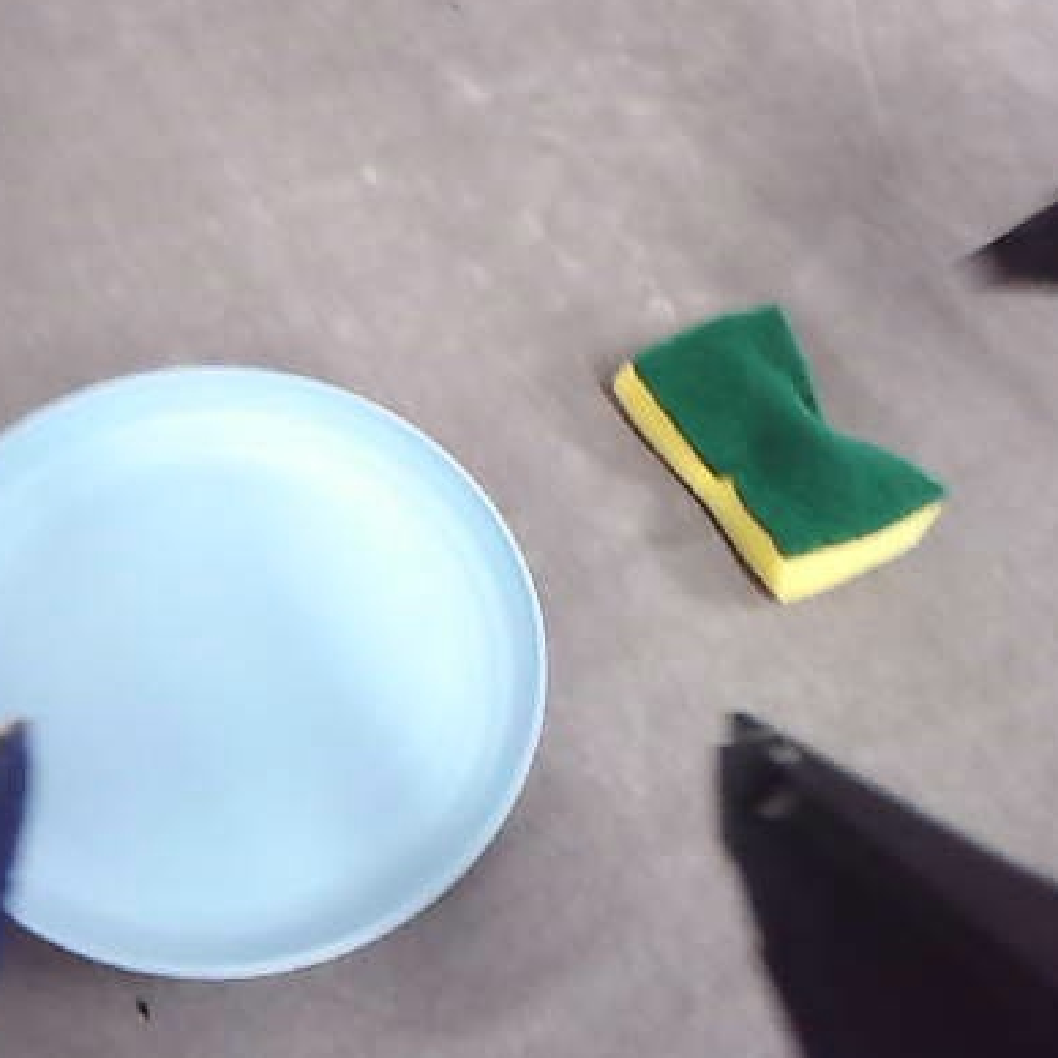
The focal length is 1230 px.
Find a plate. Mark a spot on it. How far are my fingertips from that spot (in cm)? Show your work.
Where the fingertips would meet: pixel (374, 759), depth ≈ 13.3 cm
Plate: pixel (211, 663), depth ≈ 39.2 cm
Ahead = object depth - fingertip depth = 39.2 - 13.3 = 25.9 cm
Right of the fingertips ≈ -5.2 cm
Down from the fingertips ≈ 2.2 cm
Distance = √(ahead² + right² + down²) = √(25.9² + (-5.2)² + 2.2²) = 26.5 cm
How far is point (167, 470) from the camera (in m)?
0.42
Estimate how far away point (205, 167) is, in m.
0.51
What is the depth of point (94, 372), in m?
0.45
